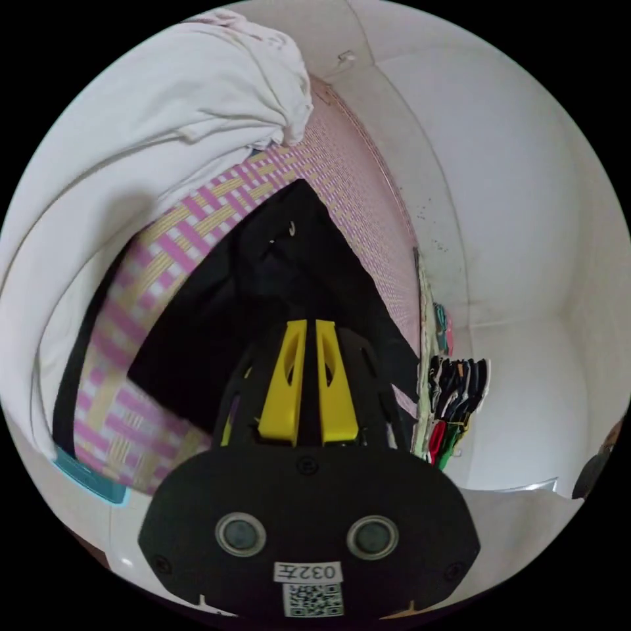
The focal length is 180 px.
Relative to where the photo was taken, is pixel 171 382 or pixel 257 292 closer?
pixel 171 382

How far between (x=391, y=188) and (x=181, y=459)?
2141 millimetres

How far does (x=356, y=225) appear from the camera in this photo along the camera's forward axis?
1.937 ft

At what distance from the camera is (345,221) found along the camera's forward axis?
1.706 ft

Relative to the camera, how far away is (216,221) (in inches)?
8.04

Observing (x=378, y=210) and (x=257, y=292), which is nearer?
(x=257, y=292)

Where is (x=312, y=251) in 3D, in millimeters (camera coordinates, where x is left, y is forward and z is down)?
(7, 354, -139)

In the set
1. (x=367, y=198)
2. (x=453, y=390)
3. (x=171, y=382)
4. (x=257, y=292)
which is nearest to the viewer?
(x=171, y=382)

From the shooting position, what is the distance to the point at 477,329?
237.5cm

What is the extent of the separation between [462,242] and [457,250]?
4.91 inches

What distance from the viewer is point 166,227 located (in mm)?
152

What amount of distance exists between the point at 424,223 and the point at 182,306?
2222mm

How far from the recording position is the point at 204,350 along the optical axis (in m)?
0.180

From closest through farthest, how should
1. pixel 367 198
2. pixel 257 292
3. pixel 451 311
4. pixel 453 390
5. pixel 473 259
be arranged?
pixel 257 292, pixel 367 198, pixel 453 390, pixel 473 259, pixel 451 311

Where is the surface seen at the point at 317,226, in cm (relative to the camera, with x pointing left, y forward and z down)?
(-0.2, 37.6, -20.8)

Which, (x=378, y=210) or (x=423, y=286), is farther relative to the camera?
(x=423, y=286)

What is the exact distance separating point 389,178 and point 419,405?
1.952 meters

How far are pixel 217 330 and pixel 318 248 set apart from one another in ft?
0.878

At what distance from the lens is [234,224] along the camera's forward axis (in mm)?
227

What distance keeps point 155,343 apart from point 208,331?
2.42 inches

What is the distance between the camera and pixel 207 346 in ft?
0.603

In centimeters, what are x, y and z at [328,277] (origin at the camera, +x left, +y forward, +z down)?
(-2.7, 38.5, -9.2)

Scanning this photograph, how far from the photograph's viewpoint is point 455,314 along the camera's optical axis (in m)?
2.447
